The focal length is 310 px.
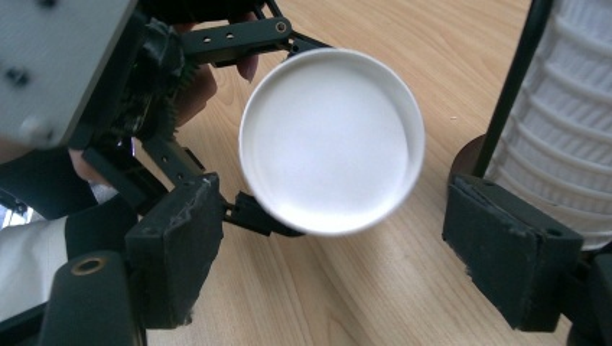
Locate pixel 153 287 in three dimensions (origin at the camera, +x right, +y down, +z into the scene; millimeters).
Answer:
(-30, 23, 63)

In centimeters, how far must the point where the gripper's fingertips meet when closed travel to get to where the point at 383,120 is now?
3.5

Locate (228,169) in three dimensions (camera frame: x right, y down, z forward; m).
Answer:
(-0.062, -0.003, 0.255)

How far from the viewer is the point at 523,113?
13.8cm

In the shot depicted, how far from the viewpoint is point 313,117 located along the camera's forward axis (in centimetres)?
12.0

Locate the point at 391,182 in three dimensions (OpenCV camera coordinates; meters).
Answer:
(0.033, 0.004, 0.121)

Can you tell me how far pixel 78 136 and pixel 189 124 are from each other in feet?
0.59

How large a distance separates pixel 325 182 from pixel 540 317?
2.93 inches

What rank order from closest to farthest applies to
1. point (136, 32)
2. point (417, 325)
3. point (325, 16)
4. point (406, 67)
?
point (136, 32)
point (417, 325)
point (406, 67)
point (325, 16)

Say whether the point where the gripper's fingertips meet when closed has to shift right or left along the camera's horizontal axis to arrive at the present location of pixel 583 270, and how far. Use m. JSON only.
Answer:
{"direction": "right", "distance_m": 0.047}

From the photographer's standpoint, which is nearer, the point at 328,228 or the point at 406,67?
the point at 328,228

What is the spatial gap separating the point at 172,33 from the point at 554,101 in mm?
154

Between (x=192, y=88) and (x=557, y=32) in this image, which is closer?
(x=557, y=32)

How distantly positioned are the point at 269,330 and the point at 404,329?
0.236 feet

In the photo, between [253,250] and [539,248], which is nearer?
[539,248]

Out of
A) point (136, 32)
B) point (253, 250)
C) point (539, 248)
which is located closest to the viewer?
point (539, 248)

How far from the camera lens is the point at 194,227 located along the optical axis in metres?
0.07

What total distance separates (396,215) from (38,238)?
0.35 meters

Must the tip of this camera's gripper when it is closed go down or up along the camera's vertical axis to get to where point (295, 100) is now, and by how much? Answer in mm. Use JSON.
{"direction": "up", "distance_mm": 34}

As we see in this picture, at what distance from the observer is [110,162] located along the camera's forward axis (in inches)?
5.13

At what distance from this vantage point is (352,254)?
192 millimetres

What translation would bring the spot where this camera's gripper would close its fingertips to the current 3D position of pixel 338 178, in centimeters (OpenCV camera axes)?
(0.4, -0.4, 0.9)

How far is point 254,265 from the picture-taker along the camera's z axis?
197 mm

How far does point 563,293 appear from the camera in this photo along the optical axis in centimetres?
6.3

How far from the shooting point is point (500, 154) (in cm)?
16.0

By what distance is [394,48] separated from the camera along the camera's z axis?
332 mm
